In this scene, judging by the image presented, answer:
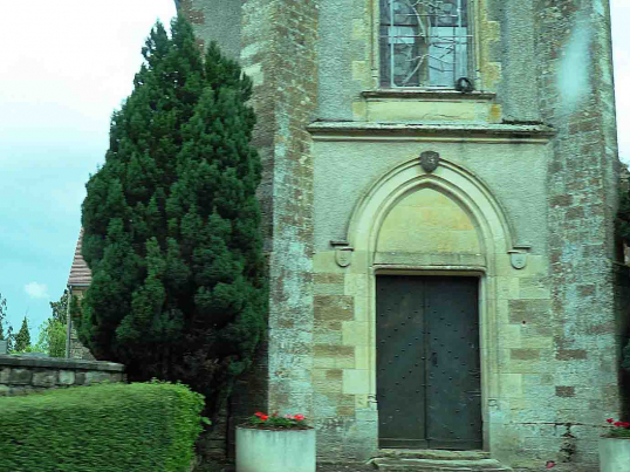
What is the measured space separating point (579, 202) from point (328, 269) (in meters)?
3.14

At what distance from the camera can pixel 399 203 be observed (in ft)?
31.8

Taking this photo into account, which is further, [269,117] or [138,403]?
[269,117]

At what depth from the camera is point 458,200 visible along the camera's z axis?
31.9 ft

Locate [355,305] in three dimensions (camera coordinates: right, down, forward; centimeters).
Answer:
(49, 83, 933)

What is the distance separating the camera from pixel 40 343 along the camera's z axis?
127ft

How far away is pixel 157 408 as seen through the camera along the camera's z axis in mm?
6584

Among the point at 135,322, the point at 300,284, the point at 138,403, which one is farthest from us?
the point at 300,284

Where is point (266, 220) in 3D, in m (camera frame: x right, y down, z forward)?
(-0.57, -0.18, 9.14)

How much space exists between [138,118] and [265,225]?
192 cm

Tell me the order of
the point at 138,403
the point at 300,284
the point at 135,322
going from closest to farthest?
1. the point at 138,403
2. the point at 135,322
3. the point at 300,284

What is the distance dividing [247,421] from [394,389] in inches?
76.7

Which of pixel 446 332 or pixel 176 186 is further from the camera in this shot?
pixel 446 332

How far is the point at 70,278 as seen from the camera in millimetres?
16853

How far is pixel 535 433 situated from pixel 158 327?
181 inches

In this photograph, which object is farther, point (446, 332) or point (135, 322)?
point (446, 332)

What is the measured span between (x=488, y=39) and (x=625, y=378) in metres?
4.57

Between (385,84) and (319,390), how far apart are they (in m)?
4.05

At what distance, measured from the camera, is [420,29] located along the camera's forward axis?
1031cm

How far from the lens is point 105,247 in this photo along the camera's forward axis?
792cm

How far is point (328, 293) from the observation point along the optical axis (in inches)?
367

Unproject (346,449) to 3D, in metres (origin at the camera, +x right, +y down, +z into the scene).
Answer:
(0.36, 2.48, 8.94)

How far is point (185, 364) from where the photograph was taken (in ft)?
26.2
